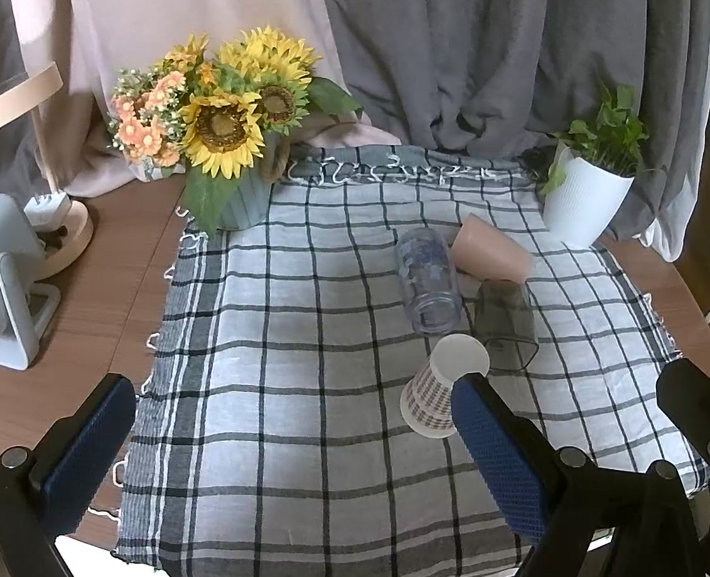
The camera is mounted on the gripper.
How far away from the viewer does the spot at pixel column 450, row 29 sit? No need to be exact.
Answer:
Approx. 50 cm.
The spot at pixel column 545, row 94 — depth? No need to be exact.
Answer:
Approx. 59 cm.
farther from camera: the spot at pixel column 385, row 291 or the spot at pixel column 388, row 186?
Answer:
The spot at pixel column 388, row 186.
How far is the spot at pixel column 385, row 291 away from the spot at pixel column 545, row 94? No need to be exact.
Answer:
Approx. 50 cm.
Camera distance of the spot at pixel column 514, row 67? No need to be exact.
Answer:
Approx. 49 cm.
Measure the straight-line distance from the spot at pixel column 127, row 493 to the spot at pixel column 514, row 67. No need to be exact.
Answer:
Approx. 73 cm.
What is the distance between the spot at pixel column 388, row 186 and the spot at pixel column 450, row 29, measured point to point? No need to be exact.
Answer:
Approx. 29 cm.
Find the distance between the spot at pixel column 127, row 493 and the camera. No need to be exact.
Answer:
Approx. 27 cm.
